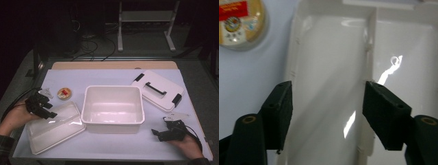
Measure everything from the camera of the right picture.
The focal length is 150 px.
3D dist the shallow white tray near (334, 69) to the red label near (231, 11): 0.128 m
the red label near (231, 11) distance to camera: 0.148 m
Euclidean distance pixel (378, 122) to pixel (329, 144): 0.100 m
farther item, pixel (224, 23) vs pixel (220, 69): Pixel (220, 69)
